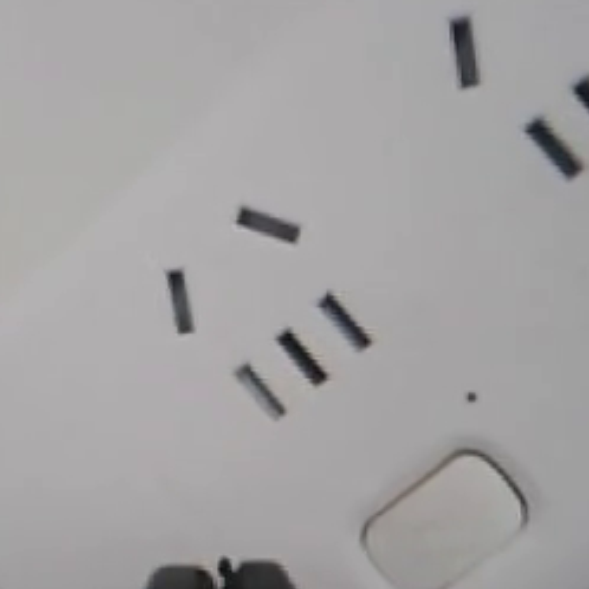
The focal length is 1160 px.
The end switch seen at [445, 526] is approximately 1.1 cm in width.
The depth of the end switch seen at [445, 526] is 12.7 cm.
